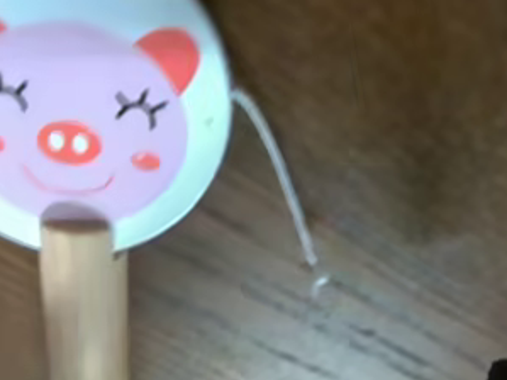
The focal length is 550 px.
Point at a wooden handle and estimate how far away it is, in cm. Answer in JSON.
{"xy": [83, 350], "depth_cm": 9.9}
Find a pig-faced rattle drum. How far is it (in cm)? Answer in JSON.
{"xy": [65, 112], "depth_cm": 8.3}
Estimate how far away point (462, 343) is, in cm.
12.0
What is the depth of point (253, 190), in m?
0.102
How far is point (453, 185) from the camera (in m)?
0.104
